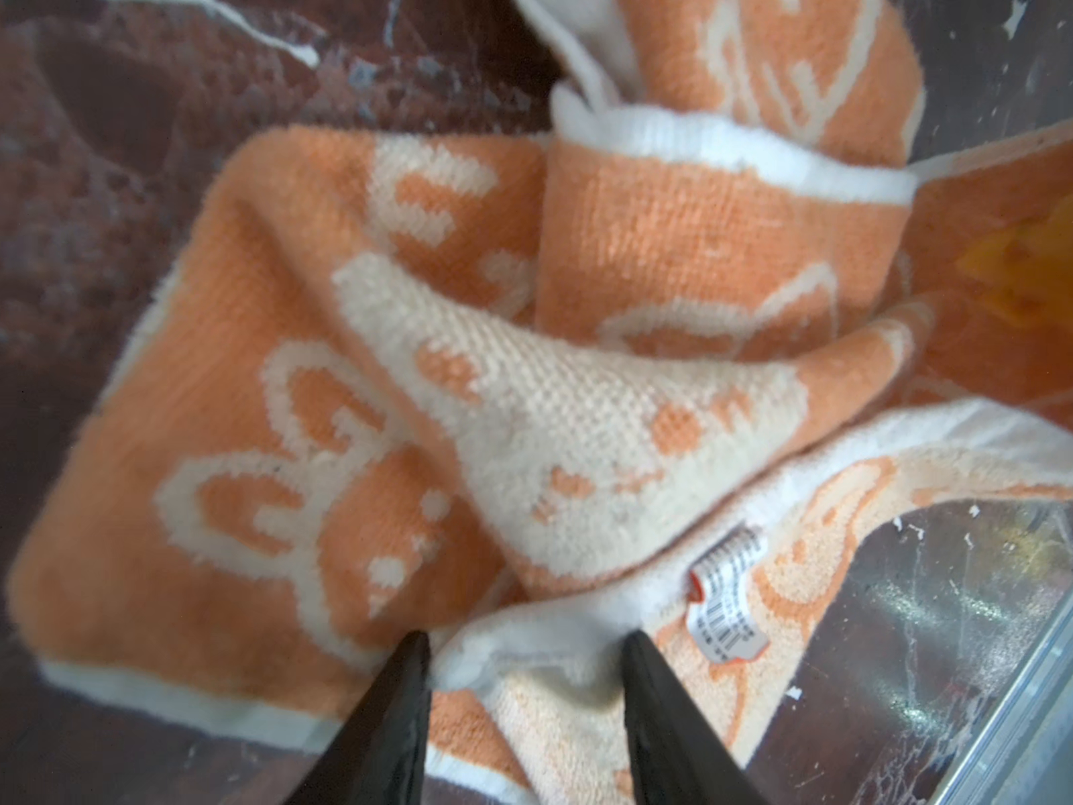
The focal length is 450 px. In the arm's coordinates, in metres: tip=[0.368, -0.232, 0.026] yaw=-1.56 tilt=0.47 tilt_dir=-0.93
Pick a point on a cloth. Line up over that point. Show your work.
Cloth: pixel (829, 294)
Spot straight below the gripper: (499, 614)
Offset right in the picture ≈ 0.057 m
Offset up in the picture ≈ 0.069 m
Picture right, in the arm's axes = (cos(yaw), sin(yaw)) = (cos(-1.56), sin(-1.56)) = (0.011, -1.000)
Picture up, in the arm's axes = (-sin(yaw), cos(yaw)) = (1.000, 0.011)
Move = offset right * picture right + offset up * picture up = 0.057 * (0.011, -1.000) + 0.069 * (1.000, 0.011) = (0.070, -0.056) m
Goal = tip + move = (0.368, -0.232) + (0.070, -0.056) = (0.438, -0.288) m
Distance to move = sqrt(0.070^2 + (-0.056)^2) = 0.090 m
Lined up to begin with (within 0.02 m)? 0.090 >= 0.02, so no
